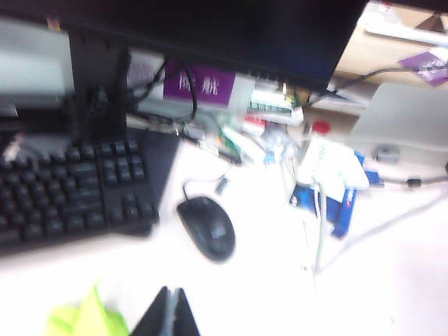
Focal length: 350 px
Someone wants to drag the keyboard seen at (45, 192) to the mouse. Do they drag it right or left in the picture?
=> right
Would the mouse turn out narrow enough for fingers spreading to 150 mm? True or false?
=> true
